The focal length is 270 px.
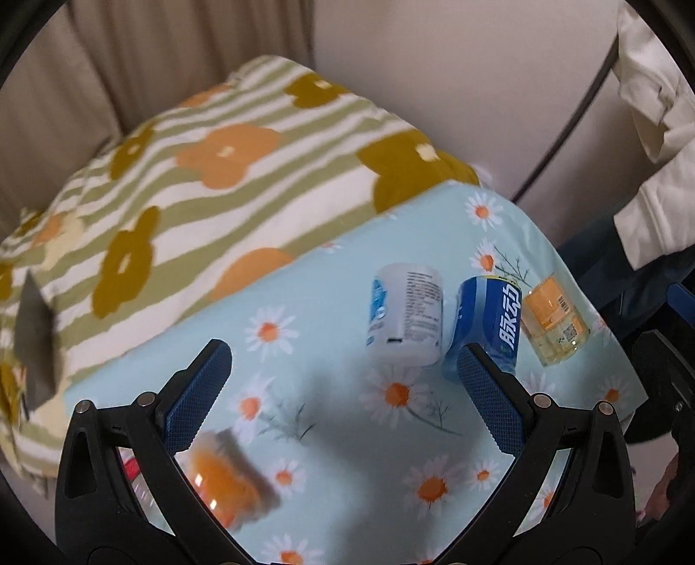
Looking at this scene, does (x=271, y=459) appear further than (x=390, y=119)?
No

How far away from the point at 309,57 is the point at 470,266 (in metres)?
1.297

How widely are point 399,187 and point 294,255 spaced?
20.6cm

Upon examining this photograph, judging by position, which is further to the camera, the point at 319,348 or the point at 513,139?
the point at 513,139

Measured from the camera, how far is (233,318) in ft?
0.808

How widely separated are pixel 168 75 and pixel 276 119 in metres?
0.714

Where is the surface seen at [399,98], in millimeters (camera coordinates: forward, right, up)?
(782, 185, 576)

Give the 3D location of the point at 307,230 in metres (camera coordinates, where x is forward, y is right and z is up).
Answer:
(0.426, -0.061, 0.056)

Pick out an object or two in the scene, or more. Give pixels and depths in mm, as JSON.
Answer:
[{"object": "daisy-print table", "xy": [348, 438], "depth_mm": 195}, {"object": "blurred orange cup", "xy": [226, 478], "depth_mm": 141}]

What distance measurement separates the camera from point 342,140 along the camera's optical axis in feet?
1.915

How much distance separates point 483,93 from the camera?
1.695 ft

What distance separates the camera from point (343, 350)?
0.233 meters

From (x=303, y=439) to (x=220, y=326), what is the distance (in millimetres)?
135

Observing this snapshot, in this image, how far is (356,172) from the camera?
0.456 metres

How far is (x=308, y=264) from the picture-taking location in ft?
0.908

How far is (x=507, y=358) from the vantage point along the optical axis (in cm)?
16.9

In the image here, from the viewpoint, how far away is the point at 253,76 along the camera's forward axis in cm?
85.1

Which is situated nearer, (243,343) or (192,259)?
(243,343)
